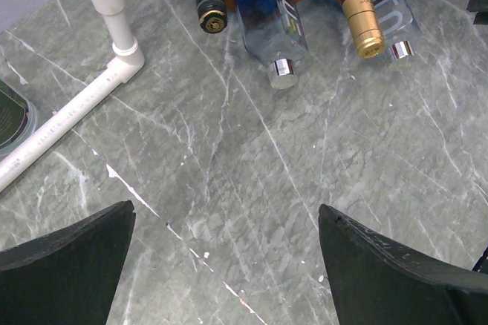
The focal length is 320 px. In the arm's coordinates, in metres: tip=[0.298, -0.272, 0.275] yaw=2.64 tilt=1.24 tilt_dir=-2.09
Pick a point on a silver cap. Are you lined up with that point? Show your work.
Silver cap: pixel (284, 79)
Going straight down, the gripper lands at: (225, 259)
Error right in the image ≈ 0.066 m
Error up in the image ≈ 0.203 m
Image right, in the arm's axes = (cos(yaw), sin(yaw)) = (cos(2.64), sin(2.64)) = (-0.877, 0.481)
Image up, in the arm's axes = (-sin(yaw), cos(yaw)) = (-0.481, -0.877)
Move = error right * image right + error up * image up = 0.066 * (-0.877, 0.481) + 0.203 * (-0.481, -0.877) = (-0.156, -0.146) m
Target = tip + move = (0.298, -0.272) + (-0.156, -0.146) = (0.142, -0.418) m
Length of the move = sqrt((-0.156)^2 + (-0.146)^2) = 0.214 m
Lined up (within 0.02 m)? 0.214 >= 0.02, so no
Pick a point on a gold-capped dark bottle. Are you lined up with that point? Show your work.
Gold-capped dark bottle: pixel (209, 12)
Going straight down, the gripper lands at: (225, 259)
Error right in the image ≈ -0.019 m
Error up in the image ≈ 0.215 m
Image right, in the arm's axes = (cos(yaw), sin(yaw)) = (cos(2.64), sin(2.64)) = (-0.877, 0.481)
Image up, in the arm's axes = (-sin(yaw), cos(yaw)) = (-0.481, -0.877)
Move = error right * image right + error up * image up = -0.019 * (-0.877, 0.481) + 0.215 * (-0.481, -0.877) = (-0.087, -0.198) m
Target = tip + move = (0.298, -0.272) + (-0.087, -0.198) = (0.211, -0.470) m
Length of the move = sqrt((-0.087)^2 + (-0.198)^2) = 0.216 m
Lined up (within 0.02 m)? 0.216 >= 0.02, so no
